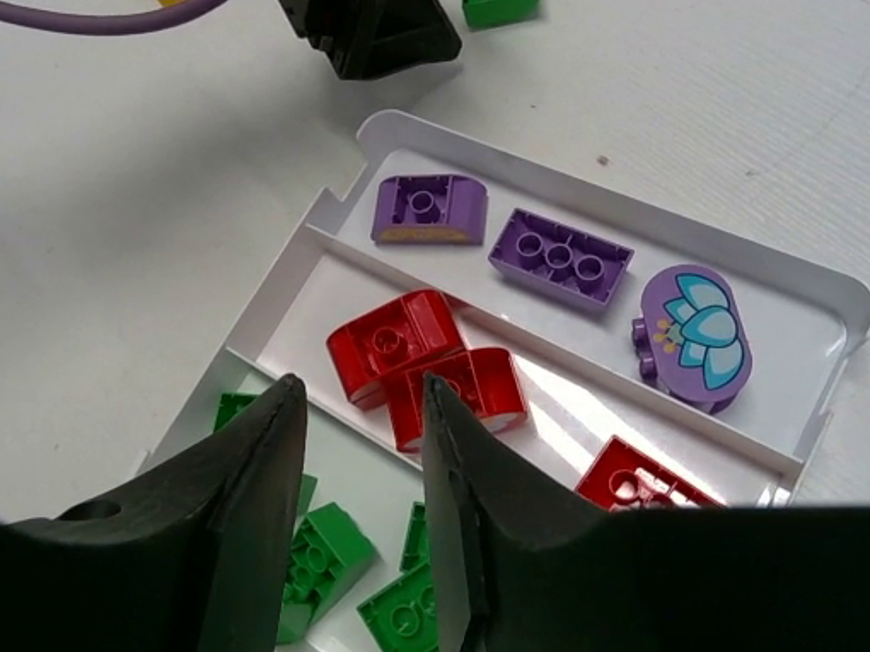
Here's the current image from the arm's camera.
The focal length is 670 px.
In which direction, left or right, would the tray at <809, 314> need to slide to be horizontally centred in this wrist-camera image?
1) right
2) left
2

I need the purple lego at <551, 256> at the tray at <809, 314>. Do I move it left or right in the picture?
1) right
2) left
1

